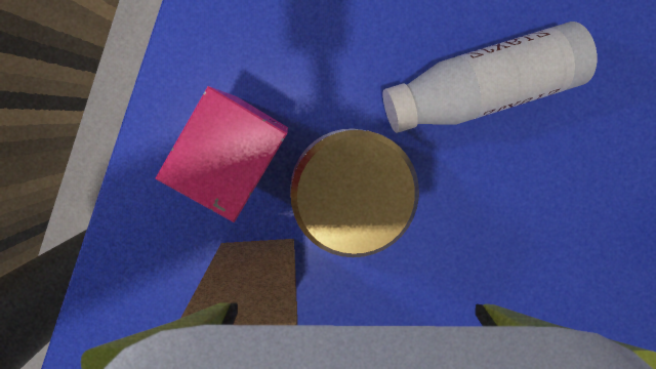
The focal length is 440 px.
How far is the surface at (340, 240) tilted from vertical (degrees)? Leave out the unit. 90
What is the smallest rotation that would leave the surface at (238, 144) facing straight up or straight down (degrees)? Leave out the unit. 0
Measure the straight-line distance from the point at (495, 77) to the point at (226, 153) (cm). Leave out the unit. 17.6
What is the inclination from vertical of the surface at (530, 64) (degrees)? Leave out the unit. 81
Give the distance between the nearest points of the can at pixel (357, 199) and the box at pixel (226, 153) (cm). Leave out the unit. 1.7
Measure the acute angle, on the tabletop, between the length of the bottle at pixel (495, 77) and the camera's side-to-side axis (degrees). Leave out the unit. 17
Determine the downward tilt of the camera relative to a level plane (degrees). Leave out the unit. 80
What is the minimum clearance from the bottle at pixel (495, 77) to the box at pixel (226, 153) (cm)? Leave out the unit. 6.8
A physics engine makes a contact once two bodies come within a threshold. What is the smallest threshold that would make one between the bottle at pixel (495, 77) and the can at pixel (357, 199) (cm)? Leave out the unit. 0.7
